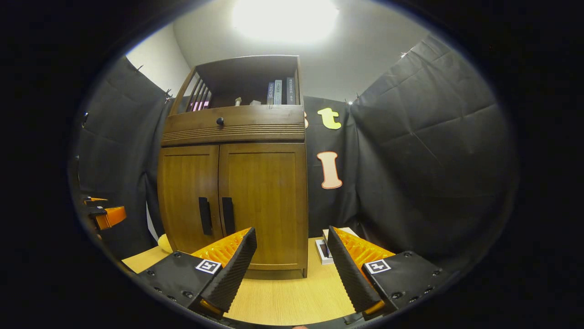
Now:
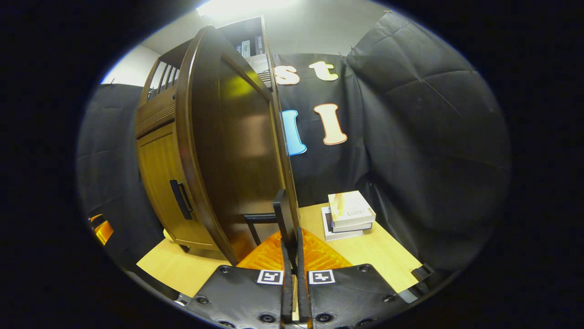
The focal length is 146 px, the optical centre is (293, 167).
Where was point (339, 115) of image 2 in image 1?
[337, 163]
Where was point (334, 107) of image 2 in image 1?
[334, 155]
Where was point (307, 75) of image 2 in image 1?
[315, 121]
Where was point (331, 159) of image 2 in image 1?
[326, 201]
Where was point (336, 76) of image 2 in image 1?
[339, 124]
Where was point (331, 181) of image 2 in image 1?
[324, 220]
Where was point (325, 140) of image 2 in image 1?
[323, 185]
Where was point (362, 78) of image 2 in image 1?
[362, 129]
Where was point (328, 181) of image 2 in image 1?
[322, 220]
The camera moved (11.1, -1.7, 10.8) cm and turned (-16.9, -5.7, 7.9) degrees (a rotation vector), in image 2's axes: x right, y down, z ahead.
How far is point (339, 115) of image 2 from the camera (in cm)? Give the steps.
Same point in image 1: (337, 163)
Lens distortion: too large to triangulate
Estimated depth ≈ 92.0 cm
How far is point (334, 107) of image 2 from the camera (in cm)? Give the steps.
Same point in image 1: (334, 155)
Lens distortion: too large to triangulate
Estimated depth ≈ 91.3 cm
